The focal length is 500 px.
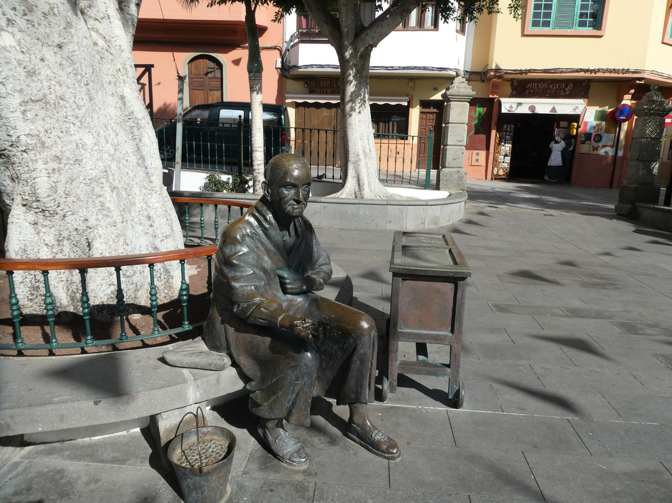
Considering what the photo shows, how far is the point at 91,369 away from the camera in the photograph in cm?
277

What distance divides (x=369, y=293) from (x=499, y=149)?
15.5 metres

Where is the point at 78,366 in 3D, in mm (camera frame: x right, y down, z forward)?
(-1426, 640, 2793)

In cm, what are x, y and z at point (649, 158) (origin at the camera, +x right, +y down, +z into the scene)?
(691, -205, 1112)

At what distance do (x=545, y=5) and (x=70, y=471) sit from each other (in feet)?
63.1

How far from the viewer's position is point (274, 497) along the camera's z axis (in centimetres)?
246

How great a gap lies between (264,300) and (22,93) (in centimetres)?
234

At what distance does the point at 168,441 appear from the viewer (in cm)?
272

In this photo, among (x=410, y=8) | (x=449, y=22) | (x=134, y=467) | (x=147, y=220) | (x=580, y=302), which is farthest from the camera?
(x=449, y=22)

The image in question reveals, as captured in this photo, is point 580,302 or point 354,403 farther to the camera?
point 580,302

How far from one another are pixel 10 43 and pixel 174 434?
2.74 meters

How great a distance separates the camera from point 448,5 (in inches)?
408

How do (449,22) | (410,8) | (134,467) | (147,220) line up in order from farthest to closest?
(449,22)
(410,8)
(147,220)
(134,467)

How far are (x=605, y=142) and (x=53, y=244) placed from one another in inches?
741

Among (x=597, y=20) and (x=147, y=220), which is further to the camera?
(x=597, y=20)

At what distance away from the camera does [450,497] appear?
249 centimetres

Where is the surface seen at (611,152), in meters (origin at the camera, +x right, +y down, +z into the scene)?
(9.85, -3.52, 17.98)

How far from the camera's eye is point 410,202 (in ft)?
30.3

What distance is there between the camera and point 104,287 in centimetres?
393

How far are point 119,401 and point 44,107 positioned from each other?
2.23 meters

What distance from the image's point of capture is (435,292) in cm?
329

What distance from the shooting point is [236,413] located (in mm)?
3176

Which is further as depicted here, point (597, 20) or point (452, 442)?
point (597, 20)
